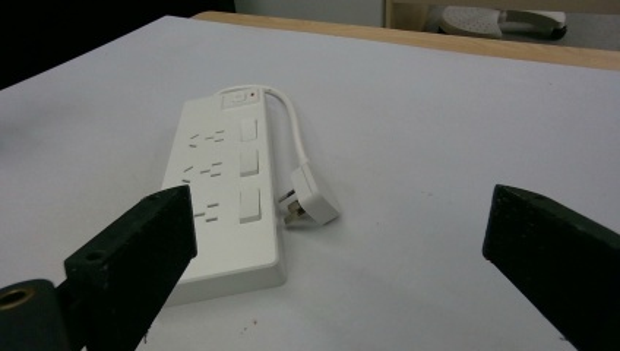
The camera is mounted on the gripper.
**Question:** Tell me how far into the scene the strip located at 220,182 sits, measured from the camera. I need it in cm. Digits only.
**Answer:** 23.7

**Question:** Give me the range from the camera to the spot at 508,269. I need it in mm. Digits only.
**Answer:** 86

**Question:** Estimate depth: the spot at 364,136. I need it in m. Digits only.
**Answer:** 0.293

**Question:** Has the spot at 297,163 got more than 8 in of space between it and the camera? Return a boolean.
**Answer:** true

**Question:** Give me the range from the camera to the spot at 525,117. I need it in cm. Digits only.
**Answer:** 28.5

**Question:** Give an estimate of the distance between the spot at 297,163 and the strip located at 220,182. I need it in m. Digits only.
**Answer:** 0.071

